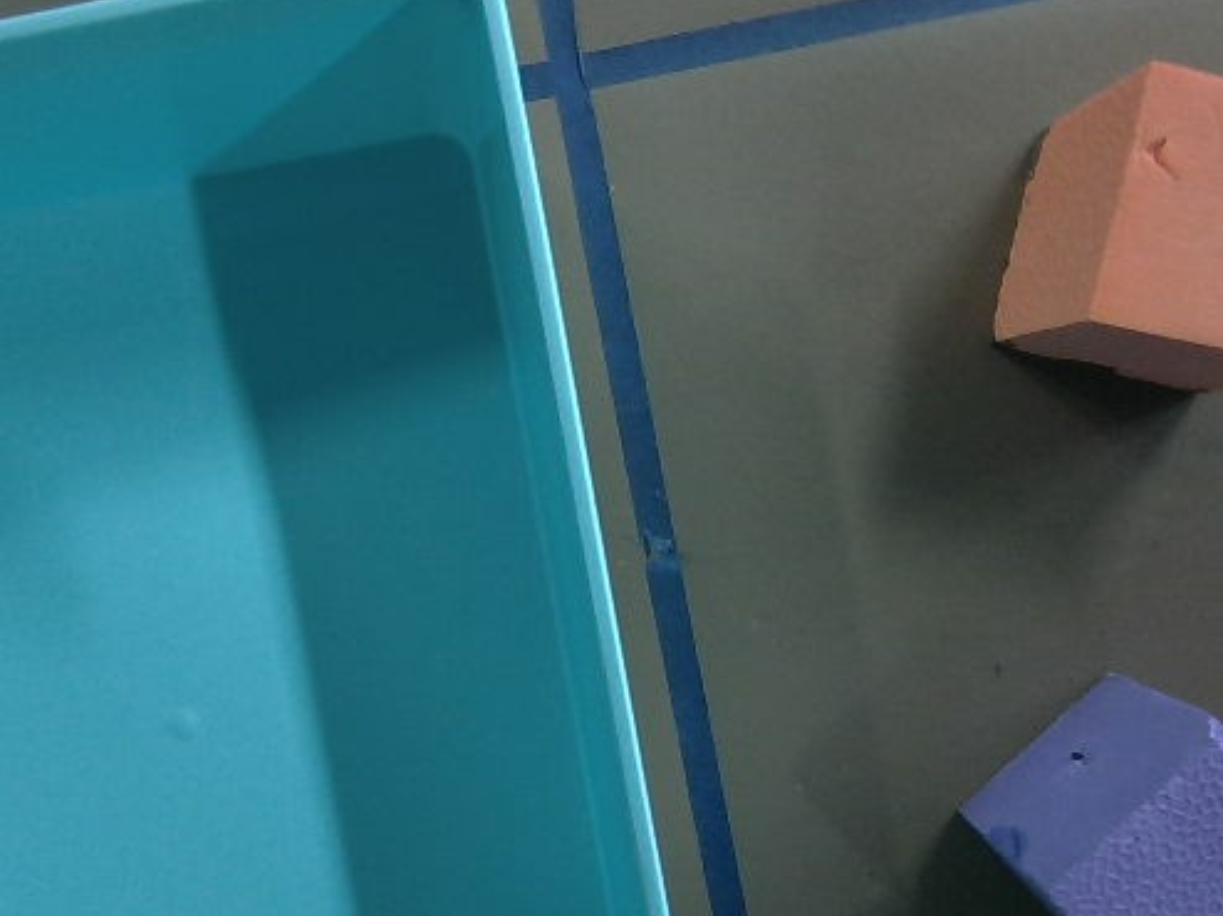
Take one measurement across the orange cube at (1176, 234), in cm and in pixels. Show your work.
True size ≈ 7.5 cm
Edges: (1142, 376), (1215, 78)
Size in the image = √((1215 − 1142)² + (376 − 78)²) = 307 px
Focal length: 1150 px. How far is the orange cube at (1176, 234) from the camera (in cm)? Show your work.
Distance from the camera = focal length × true size ÷ size in the image = 1150 × 7.5 ÷ 307 = 28.1 cm
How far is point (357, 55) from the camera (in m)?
0.26
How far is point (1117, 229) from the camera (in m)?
0.27
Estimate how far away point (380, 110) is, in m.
0.30
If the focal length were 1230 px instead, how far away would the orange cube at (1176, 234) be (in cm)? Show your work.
Distance from the camera = focal length × true size ÷ size in the image = 1230 × 7.5 ÷ 307 = 30.0 cm
